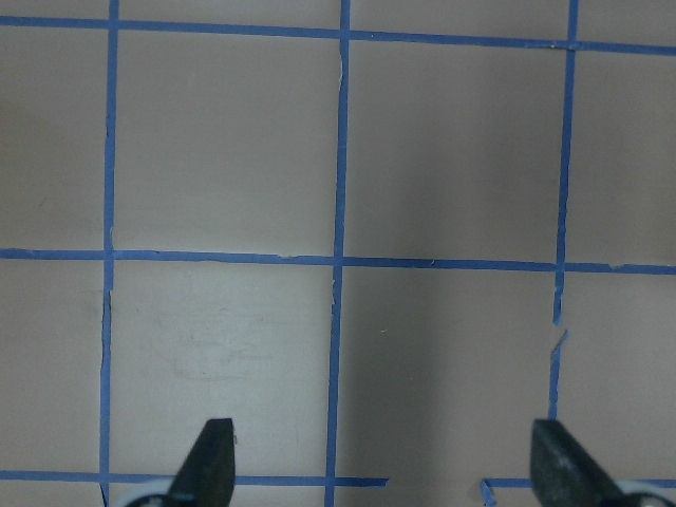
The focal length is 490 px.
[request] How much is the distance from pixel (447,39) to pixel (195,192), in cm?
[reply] ~31.0 cm
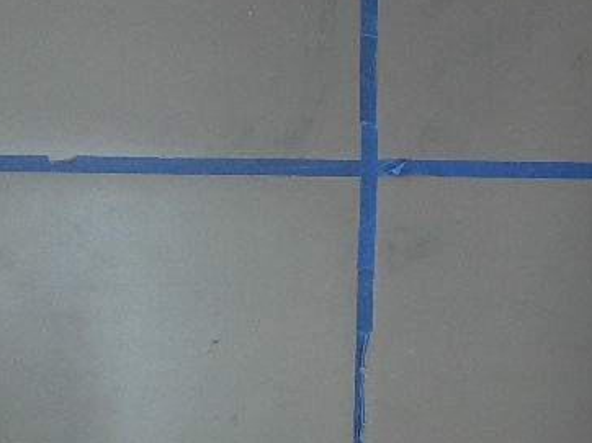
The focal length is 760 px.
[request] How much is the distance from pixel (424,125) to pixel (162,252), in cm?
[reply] ~17.6 cm
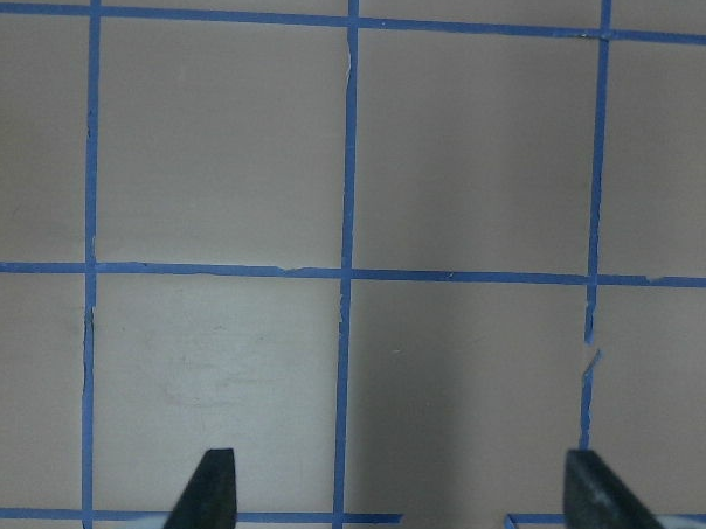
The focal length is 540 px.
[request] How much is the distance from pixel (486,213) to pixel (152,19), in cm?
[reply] ~36.2 cm
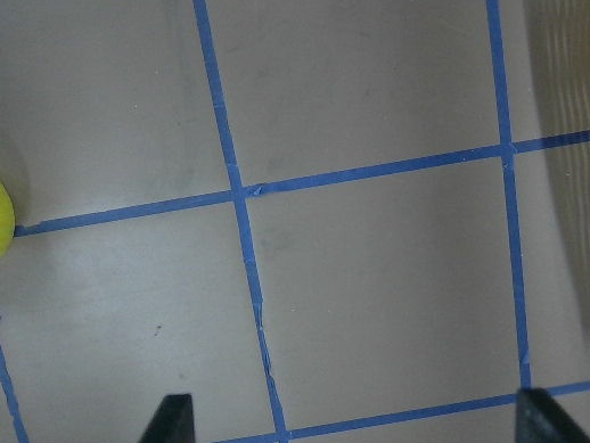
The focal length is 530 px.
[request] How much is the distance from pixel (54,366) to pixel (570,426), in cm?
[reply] ~48.3 cm
